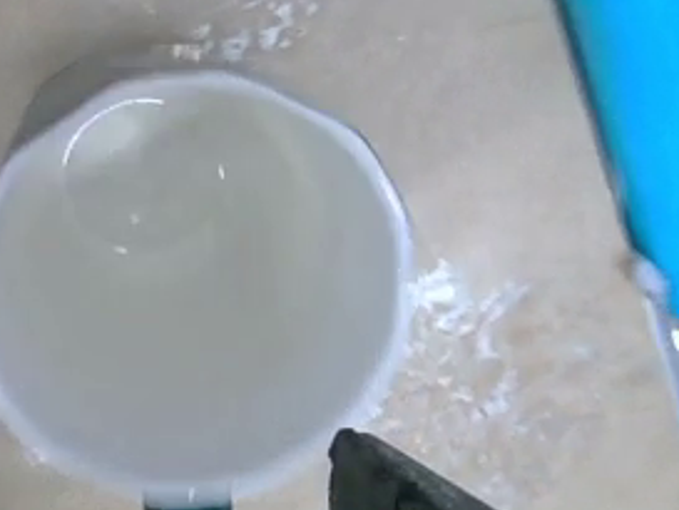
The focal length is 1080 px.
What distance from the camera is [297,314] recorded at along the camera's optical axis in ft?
0.78

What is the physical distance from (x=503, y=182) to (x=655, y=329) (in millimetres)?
71

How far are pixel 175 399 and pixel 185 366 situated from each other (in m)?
0.01

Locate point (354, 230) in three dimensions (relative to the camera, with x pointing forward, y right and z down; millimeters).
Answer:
(215, 2, -5)

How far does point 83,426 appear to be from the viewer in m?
0.21

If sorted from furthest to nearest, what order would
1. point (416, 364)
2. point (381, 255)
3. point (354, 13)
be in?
point (416, 364), point (354, 13), point (381, 255)

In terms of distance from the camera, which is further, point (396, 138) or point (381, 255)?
point (396, 138)

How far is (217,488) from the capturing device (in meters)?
0.21

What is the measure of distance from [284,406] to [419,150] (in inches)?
4.80

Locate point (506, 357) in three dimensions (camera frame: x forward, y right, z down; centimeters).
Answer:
(35.0, 4.9, 3.2)

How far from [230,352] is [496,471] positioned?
0.483ft

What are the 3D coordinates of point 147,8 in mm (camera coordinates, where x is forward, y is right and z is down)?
(292, -52, -66)

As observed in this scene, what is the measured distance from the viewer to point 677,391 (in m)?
0.37

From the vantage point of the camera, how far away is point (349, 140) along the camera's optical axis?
0.20m

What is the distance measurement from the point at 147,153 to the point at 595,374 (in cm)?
15.7

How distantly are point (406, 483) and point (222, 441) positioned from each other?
97 millimetres

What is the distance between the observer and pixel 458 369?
347 millimetres

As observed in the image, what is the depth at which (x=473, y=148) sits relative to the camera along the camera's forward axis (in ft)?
1.08

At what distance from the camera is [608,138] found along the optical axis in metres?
0.34

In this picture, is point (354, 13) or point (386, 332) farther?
point (354, 13)

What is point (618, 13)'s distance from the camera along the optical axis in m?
0.31

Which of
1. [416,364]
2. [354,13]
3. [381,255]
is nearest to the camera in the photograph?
[381,255]
